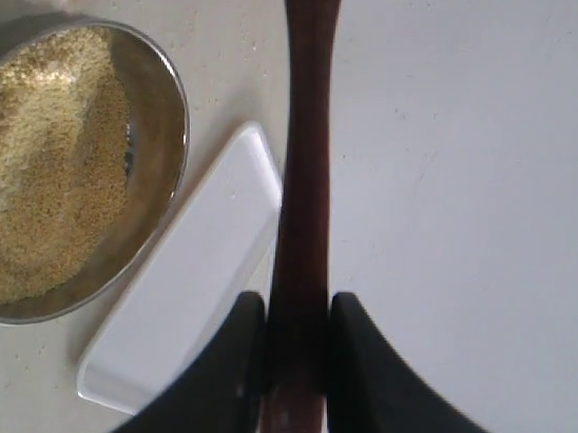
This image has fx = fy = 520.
For the spot at (361, 318) versus the spot at (272, 93), the deeper object is the spot at (272, 93).
As far as I can tell, the spot at (280, 11) is 0.44 meters from the camera.
In camera coordinates, the spot at (20, 50) has a depth of 0.19 meters.
Seen from the camera, the spot at (182, 319) lies further off than the spot at (504, 64) by about 0.09 meters.
